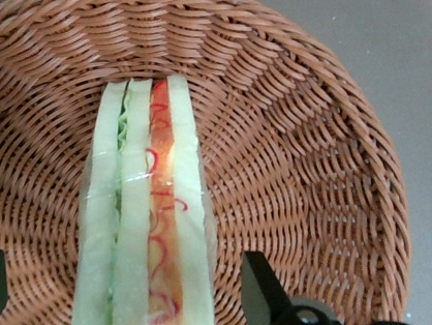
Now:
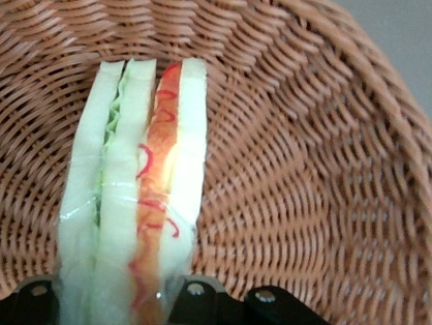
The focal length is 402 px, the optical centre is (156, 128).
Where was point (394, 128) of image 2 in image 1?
[363, 148]
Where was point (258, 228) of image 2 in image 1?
[247, 224]
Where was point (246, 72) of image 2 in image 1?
[244, 91]
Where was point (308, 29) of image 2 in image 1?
[296, 61]
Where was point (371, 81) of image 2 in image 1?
[346, 107]
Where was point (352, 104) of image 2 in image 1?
[331, 125]
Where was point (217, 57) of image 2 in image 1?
[220, 77]
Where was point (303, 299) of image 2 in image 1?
[283, 287]
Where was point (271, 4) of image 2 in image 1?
[266, 39]
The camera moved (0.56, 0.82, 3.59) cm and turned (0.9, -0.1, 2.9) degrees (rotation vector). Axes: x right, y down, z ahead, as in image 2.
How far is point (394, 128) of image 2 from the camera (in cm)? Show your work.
Match in image 1: (363, 148)
Lens distortion: small
With the camera's turn undone = (363, 148) rotated by (-0.9, 0.1, -2.9) degrees = (365, 144)
Disparity in x = 365 − 394 = -29 px
Pixels from centre = 365 − 156 = 209 px
Depth = (focal length × move right − pixels from centre × move ahead) ÷ disparity = (402 × 0.56 − 209 × 3.59) ÷ (-29) = (225.12 − 750.31) ÷ (-29) = -525.19 ÷ (-29) = 18.1 cm
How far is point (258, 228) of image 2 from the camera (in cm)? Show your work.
Match in image 1: (247, 224)
Lens distortion: small
With the camera's turn undone = (247, 224) rotated by (-0.9, 0.1, -2.9) degrees = (253, 226)
Disparity in x = 253 − 258 = -5 px, too small to triangulate
Estimated depth ≈ 21.1 cm
